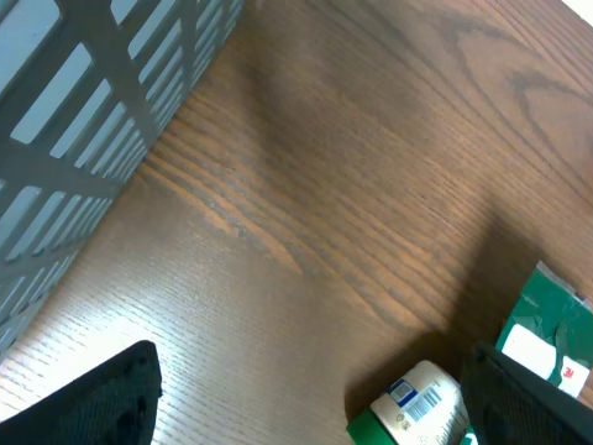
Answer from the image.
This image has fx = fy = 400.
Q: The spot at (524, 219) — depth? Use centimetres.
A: Roughly 36.0 centimeters.
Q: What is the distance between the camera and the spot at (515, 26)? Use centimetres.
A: Roughly 36.6 centimeters.
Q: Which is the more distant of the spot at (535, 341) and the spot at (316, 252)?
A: The spot at (316, 252).
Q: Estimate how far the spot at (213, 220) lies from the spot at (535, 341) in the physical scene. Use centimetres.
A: Roughly 24.2 centimeters.
